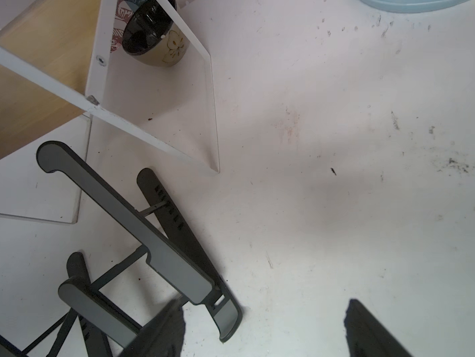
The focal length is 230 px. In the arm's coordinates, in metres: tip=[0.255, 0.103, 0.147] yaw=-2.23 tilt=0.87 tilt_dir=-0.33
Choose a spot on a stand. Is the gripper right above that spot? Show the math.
Stand: pixel (150, 234)
Going straight down, the gripper lands at: (315, 289)
Gap right in the image ≈ -0.139 m
Gap up in the image ≈ 0.044 m
Image right, in the arm's axes = (cos(yaw), sin(yaw)) = (cos(-2.23), sin(-2.23)) = (-0.612, -0.790)
Image up, in the arm's axes = (-sin(yaw), cos(yaw)) = (0.790, -0.612)
Move = gap right · image right + gap up · image up = -0.139 · (-0.612, -0.790) + 0.044 · (0.790, -0.612) = (0.120, 0.083) m
Goal = tip + move = (0.255, 0.103) + (0.120, 0.083) = (0.375, 0.186) m
Distance to move = √(0.120² + 0.083²) = 0.146 m
Lined up (within 0.02 m)? 0.146 ≥ 0.02, so no
